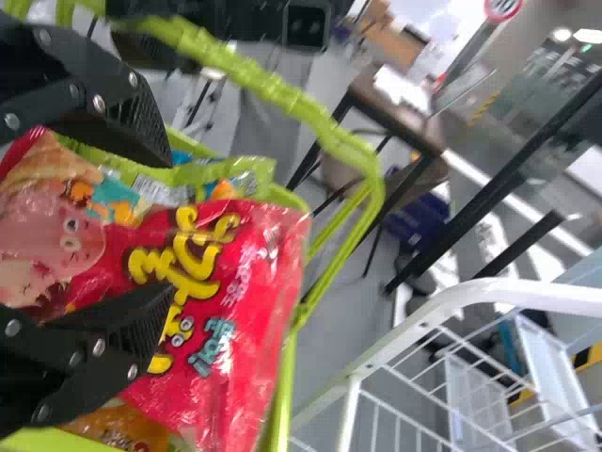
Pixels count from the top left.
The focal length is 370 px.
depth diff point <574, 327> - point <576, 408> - 37.1 centimetres
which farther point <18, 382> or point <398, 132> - point <398, 132>
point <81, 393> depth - 11.0 centimetres
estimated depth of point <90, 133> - 13.6 centimetres
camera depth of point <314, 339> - 166.1 centimetres
